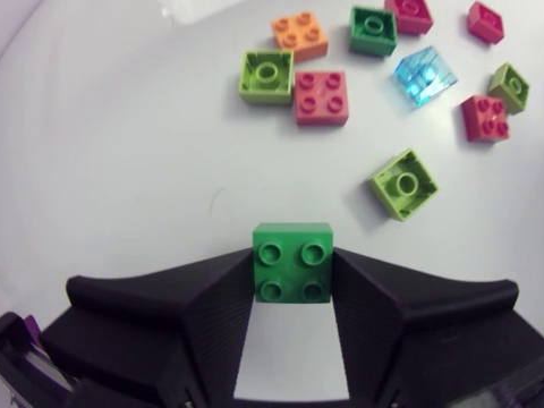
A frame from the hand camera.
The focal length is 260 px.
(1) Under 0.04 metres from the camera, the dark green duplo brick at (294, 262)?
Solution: no
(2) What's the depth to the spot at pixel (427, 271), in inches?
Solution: ~5.9 inches
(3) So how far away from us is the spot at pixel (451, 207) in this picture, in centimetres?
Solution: ~14.8 centimetres
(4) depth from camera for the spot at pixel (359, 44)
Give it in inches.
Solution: ~5.6 inches
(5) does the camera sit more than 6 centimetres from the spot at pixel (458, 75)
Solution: yes
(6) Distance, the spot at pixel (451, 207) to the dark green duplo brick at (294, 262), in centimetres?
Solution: ~12.6 centimetres
